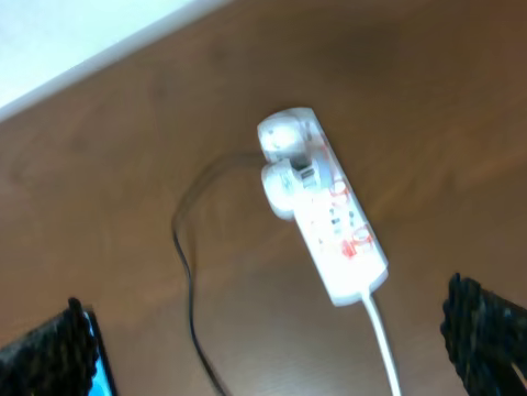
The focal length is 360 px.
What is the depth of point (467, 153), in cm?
37.3
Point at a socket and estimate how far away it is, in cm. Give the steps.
Pixel: (324, 206)
Edges: (270, 115), (395, 364)
Apparent size = sqrt((395 - 270)^2 + (364 - 115)^2) = 279 px
Physical size ≈ 29.0 cm
Distance from the camera = focal length * physical size / apparent size = 360 * 29.0 / 279 = 37.4 cm
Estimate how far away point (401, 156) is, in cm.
38.8
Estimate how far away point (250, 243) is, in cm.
41.1
